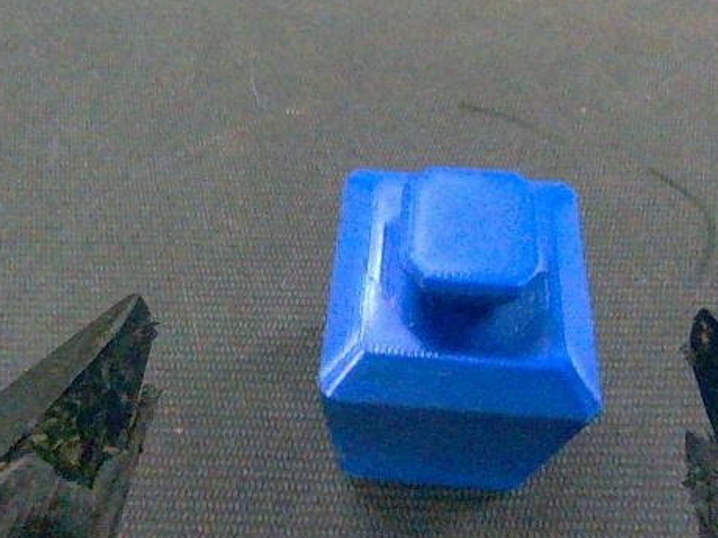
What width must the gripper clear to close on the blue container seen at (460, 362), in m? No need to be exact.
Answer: about 0.04 m
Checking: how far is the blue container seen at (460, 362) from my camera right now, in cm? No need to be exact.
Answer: about 10 cm
